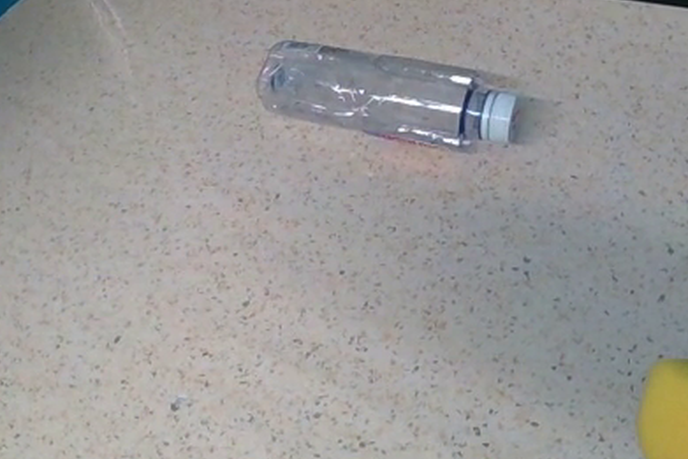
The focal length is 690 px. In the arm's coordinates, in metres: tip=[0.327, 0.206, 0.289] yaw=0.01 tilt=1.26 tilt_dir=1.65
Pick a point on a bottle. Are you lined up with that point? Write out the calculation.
Bottle: at (410, 99)
Where the gripper would land, going straight down: below the picture
Offset right in the picture ≈ 0.030 m
Offset up in the picture ≈ 0.300 m
Picture right, in the arm's axes = (cos(yaw), sin(yaw)) = (cos(0.01), sin(0.01)) = (1.000, 0.010)
Picture up, in the arm's axes = (-sin(yaw), cos(yaw)) = (-0.010, 1.000)
Move = offset right × picture right + offset up × picture up = 0.030 × (1.000, 0.010) + 0.300 × (-0.010, 1.000) = (0.027, 0.300) m
New position = tip + move = (0.327, 0.206) + (0.027, 0.300) = (0.354, 0.506) m
Length of the move = √(0.027² + 0.300²) = 0.301 m
Lined up (within 0.02 m)? 0.301 ≥ 0.02, so no
